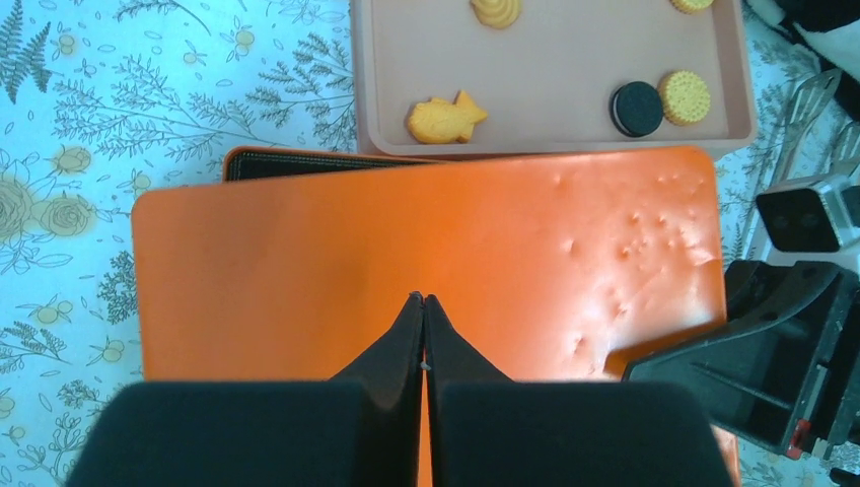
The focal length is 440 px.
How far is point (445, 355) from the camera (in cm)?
9.3
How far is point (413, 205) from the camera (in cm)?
22.7
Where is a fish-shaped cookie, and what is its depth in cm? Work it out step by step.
Position in the image: (443, 121)
Opposite edges: (441, 98), (452, 141)
Span in the image = sqrt((452 - 441)**2 + (141 - 98)**2) = 44 px
Real span ~ 3.3 cm
Distance = focal length * real span / span in the image = 440 * 3.3 / 44 = 33.0 cm
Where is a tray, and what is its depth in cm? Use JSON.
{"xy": [542, 70], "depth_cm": 36.0}
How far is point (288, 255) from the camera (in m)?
0.221
